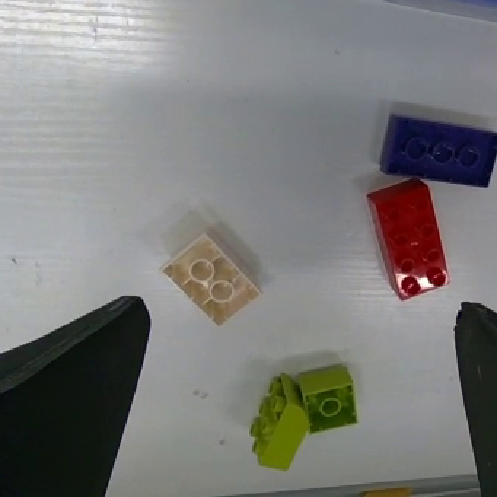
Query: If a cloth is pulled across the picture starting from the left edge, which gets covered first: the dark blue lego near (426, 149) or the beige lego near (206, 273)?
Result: the beige lego
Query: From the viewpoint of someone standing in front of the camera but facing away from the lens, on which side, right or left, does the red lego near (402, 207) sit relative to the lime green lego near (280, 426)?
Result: right
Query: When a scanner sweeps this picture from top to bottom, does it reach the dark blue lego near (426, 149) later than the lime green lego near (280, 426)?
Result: no
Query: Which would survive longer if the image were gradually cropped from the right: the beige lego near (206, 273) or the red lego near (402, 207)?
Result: the beige lego
